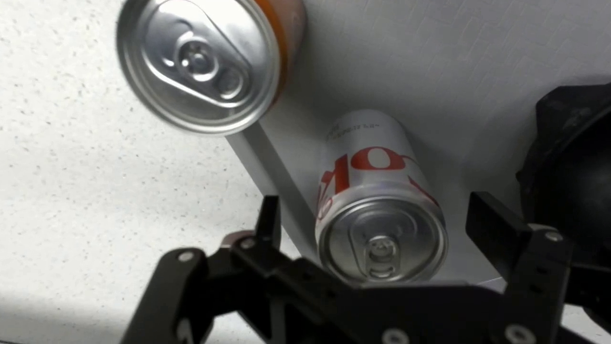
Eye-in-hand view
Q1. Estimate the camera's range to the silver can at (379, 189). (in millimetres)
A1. 139 mm.

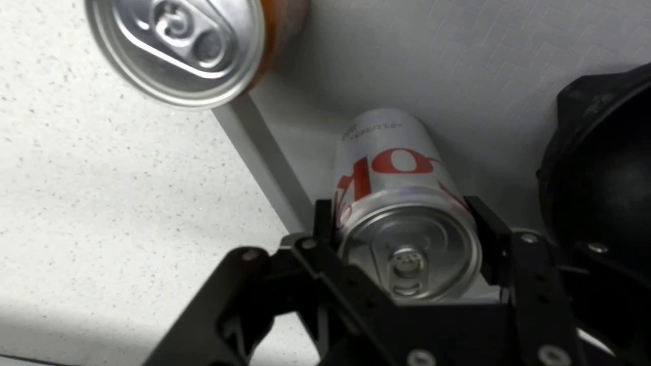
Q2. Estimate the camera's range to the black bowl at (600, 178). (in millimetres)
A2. 216 mm.

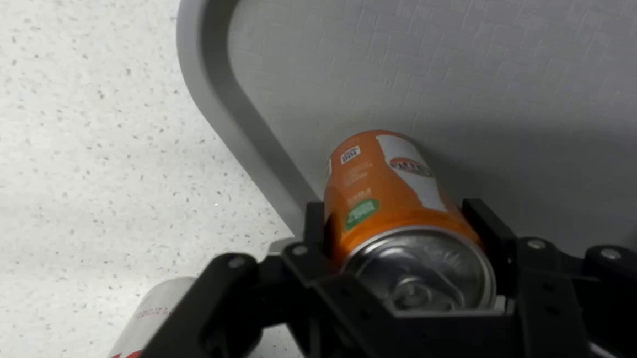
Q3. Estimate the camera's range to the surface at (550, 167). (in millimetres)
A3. 224 mm.

